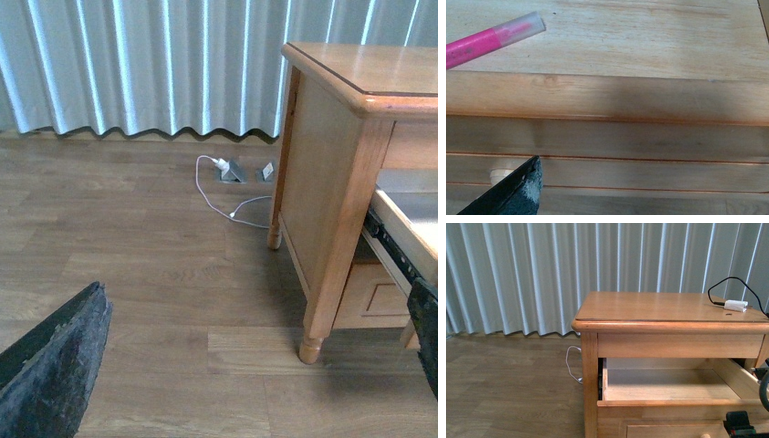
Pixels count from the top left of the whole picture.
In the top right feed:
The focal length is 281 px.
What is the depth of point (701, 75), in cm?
20.7
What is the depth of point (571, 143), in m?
0.094
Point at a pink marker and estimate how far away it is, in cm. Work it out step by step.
Position in the image: (471, 49)
Edge pixels: (470, 35), (478, 57)
Size in pixels = sqrt((478 - 470)**2 + (57 - 35)**2) = 23 px
True size ~ 1.8 cm
Distance from the camera = focal length * true size / size in pixels = 281 * 1.8 / 23 = 22.0 cm
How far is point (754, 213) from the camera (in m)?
0.442
